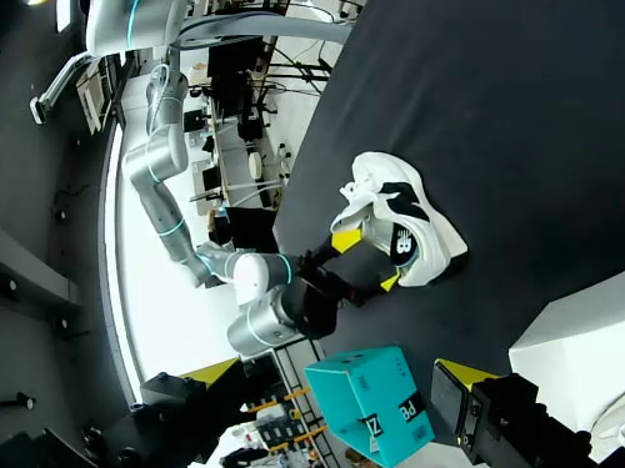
(1) Report the depth value at the spot at pixel <263, 119>. Measure in cm. Leave out the unit.
Solution: 359
(2) In this image, is the spot at pixel <178, 313> over 100 cm away from the camera?
Solution: yes
(3) By what amount is the spot at pixel <234, 135> deeper than the spot at pixel <230, 305>, in cm? Leave out the unit.
Solution: 94
(4) From the camera's point of view, which is nearer: the spot at pixel <154, 290> or the spot at pixel <364, 189>?
Solution: spot at pixel <364, 189>
(5) Guess how far the spot at pixel <296, 467> is from the lens. Measure in cm. Leave out the unit.
Solution: 241
(6) Let me check the distance from the spot at pixel <263, 119> to the spot at pixel <178, 313>. Measure in cm. Leave out the unit.
Solution: 292
(7) In the actual world, the spot at pixel <364, 189> is how far from the spot at pixel <296, 467>, in cm? Leave out the unit.
Solution: 365
